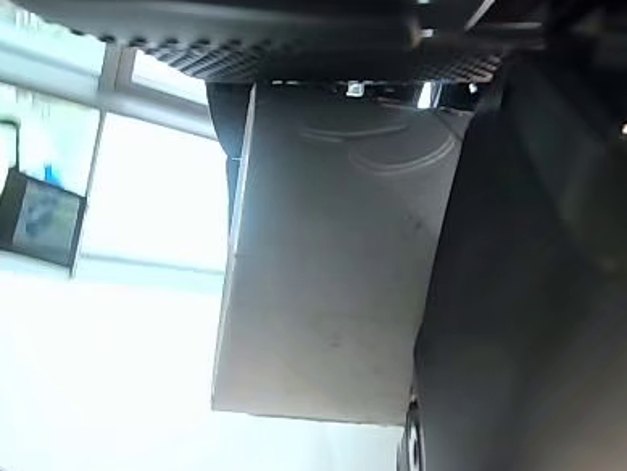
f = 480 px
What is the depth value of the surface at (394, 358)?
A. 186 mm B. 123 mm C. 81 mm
C

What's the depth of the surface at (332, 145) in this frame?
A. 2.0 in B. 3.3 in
B

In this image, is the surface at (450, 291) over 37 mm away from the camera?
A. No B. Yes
B

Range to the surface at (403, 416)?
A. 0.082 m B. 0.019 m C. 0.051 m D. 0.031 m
A

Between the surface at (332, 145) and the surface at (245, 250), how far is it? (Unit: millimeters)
23 mm

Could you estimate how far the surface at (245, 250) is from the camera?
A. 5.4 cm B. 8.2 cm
B

